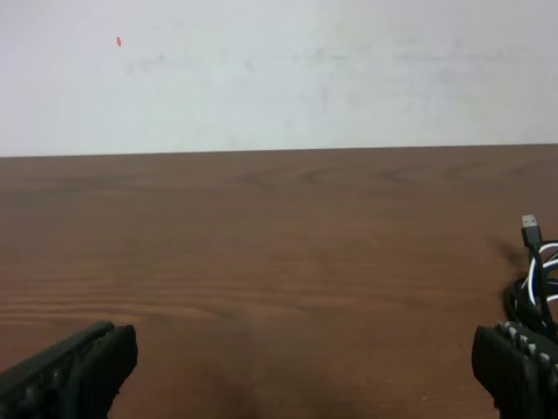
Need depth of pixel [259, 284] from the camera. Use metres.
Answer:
0.353 m
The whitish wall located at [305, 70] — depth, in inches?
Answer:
21.8 in
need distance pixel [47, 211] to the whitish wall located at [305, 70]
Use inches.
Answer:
15.3 in
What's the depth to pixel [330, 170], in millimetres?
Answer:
550 mm
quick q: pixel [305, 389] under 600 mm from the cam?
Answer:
Yes
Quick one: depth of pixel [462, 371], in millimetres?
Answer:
265 mm
